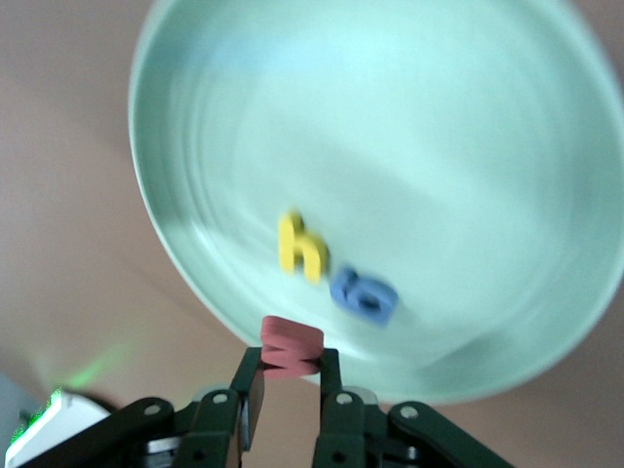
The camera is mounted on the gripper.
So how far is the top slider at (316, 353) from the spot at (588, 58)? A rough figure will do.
I don't see the top slider anywhere in the frame.
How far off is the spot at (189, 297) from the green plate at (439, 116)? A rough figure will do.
It comes to 21 centimetres.
